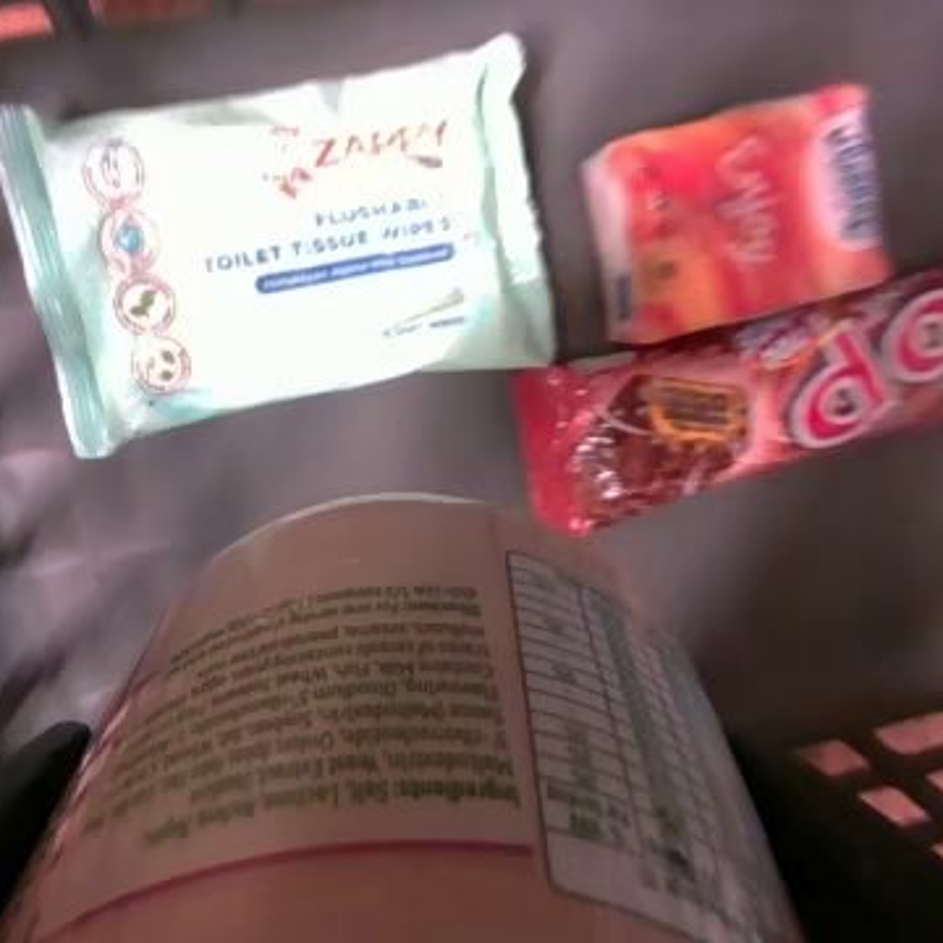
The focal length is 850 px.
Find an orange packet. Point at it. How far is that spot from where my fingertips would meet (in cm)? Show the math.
Where the fingertips would meet: pixel (377, 773), depth ~ 9.5 cm
Orange packet: pixel (734, 213), depth ~ 21.6 cm
Ahead = object depth - fingertip depth = 21.6 - 9.5 = 12.1 cm
Right of the fingertips ~ 9.0 cm
Down from the fingertips ~ -10.0 cm
Distance = sqrt(ahead**2 + right**2 + down**2) = sqrt(12.1**2 + 9.0**2 + (-10.0)**2) = 18.1 cm
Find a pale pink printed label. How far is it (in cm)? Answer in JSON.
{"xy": [420, 684], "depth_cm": 6.4}
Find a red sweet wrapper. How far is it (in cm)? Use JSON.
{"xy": [800, 394], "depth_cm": 24.0}
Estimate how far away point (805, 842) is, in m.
0.070
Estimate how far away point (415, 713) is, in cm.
6.1
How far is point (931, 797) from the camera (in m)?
0.233
